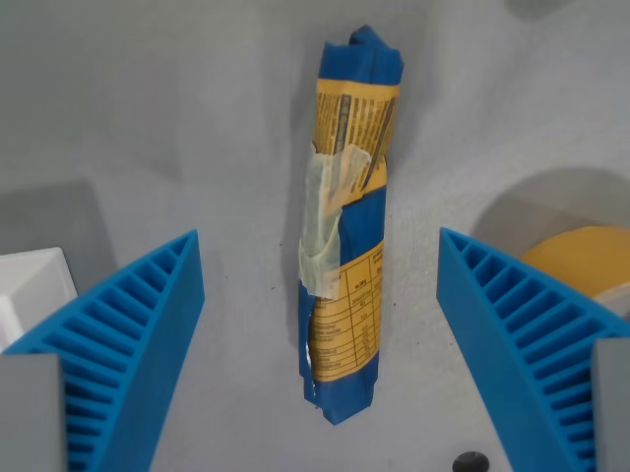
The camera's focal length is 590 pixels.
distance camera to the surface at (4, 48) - 225 millimeters
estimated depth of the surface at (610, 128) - 238 millimeters
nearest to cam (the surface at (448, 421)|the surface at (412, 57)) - The surface at (412, 57)
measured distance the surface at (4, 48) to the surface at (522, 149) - 204 millimeters
